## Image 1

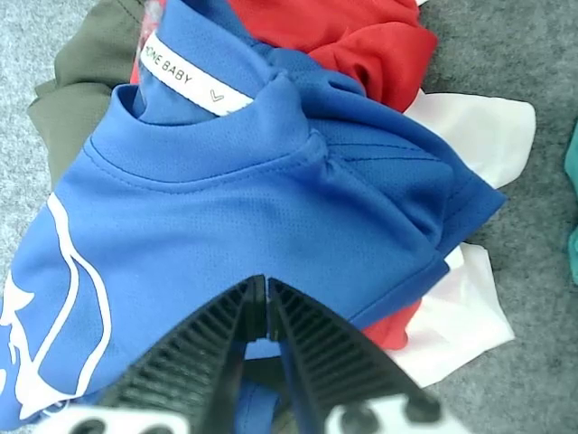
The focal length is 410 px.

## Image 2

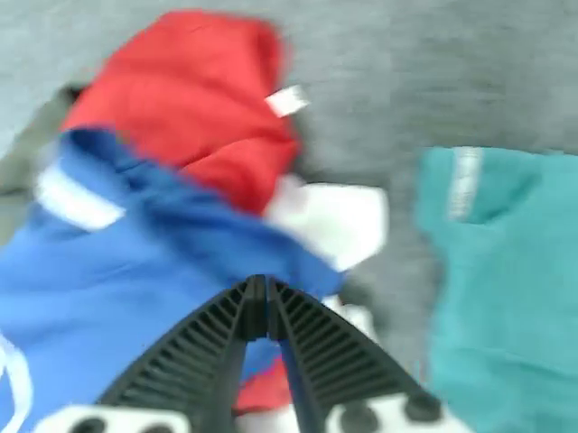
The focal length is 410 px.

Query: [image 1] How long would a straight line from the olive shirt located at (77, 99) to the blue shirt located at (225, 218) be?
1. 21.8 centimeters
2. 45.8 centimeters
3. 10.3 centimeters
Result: 3. 10.3 centimeters
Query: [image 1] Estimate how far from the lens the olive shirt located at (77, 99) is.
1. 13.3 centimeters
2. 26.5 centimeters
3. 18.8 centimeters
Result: 3. 18.8 centimeters
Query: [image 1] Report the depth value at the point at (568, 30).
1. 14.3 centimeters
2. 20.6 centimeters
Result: 2. 20.6 centimeters
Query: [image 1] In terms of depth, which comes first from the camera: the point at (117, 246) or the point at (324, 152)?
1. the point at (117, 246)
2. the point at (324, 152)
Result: 2. the point at (324, 152)
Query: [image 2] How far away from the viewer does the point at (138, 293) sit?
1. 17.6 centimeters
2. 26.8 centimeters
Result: 1. 17.6 centimeters
